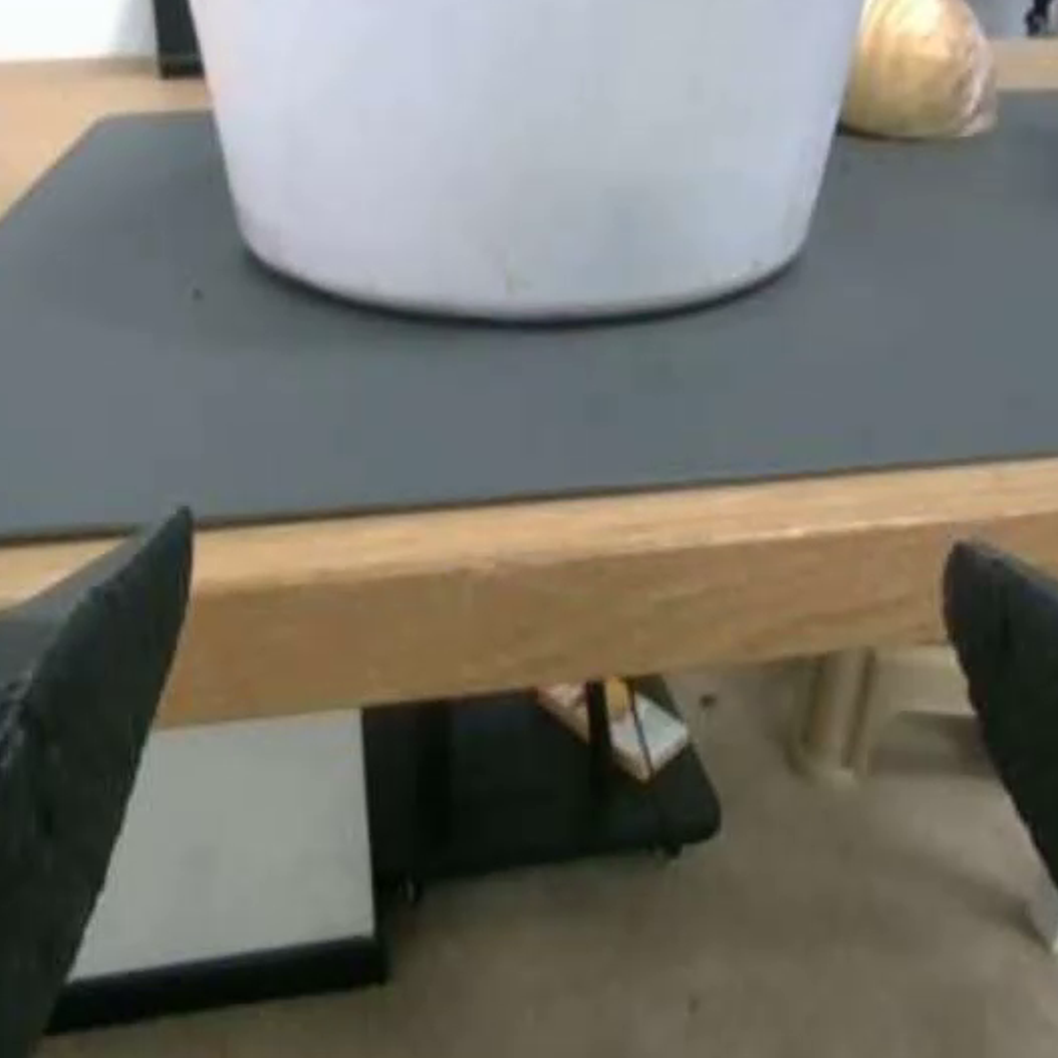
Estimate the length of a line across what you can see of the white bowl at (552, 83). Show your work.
Physical size ≈ 18.7 cm
Edge pixels: (209, 83), (844, 83)
Size in pixels = 844 − 209 = 635 px
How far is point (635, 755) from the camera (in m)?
1.29
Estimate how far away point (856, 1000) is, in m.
1.10
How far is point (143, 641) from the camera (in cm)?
11.7
